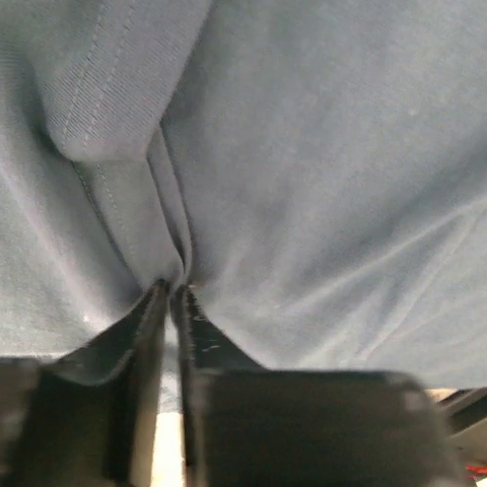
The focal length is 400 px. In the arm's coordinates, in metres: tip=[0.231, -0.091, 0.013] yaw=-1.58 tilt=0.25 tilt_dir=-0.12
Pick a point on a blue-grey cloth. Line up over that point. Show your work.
Blue-grey cloth: at (321, 152)
Where the gripper would land: (171, 285)
Offset right in the picture ≈ 0.048 m
Offset up in the picture ≈ 0.053 m
Picture right, in the arm's axes = (cos(yaw), sin(yaw)) = (cos(-1.58), sin(-1.58)) = (-0.009, -1.000)
Picture up, in the arm's axes = (-sin(yaw), cos(yaw)) = (1.000, -0.009)
Move = offset right · picture right + offset up · picture up = 0.048 · (-0.009, -1.000) + 0.053 · (1.000, -0.009) = (0.053, -0.048) m
New position = tip + move = (0.231, -0.091) + (0.053, -0.048) = (0.284, -0.139) m
Distance to move = √(0.053² + (-0.048)²) = 0.072 m
Lined up to begin with (within 0.02 m)? 0.072 ≥ 0.02, so no
